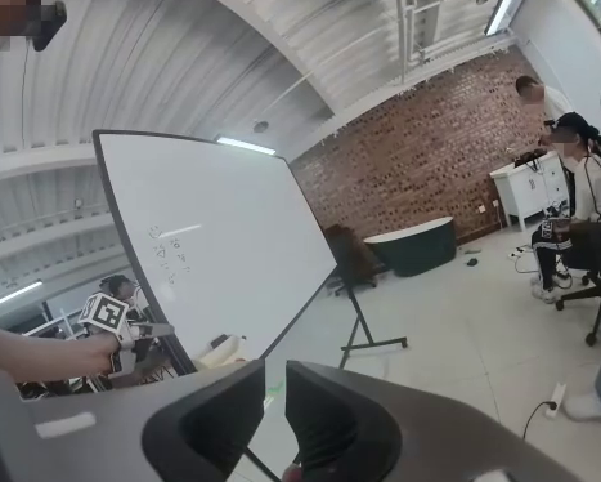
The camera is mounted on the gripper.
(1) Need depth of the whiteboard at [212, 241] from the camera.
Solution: 23.0 inches
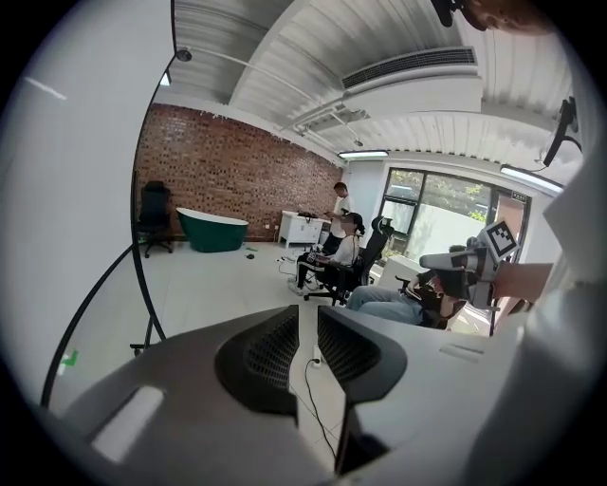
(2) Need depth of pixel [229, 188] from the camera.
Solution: 97.2 inches
